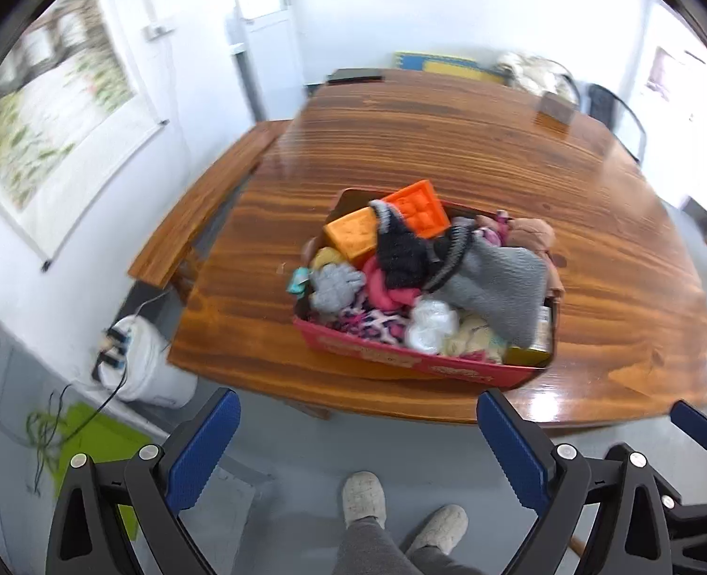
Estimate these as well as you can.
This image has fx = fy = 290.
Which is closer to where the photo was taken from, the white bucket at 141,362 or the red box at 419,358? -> red box
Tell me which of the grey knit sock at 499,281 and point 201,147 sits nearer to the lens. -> grey knit sock at 499,281
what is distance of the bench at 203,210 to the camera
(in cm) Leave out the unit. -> 83.6
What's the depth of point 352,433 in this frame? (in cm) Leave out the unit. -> 85.1
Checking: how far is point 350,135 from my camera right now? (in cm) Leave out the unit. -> 47.0
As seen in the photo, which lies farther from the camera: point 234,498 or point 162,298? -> point 162,298
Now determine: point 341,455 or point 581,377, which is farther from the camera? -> point 341,455
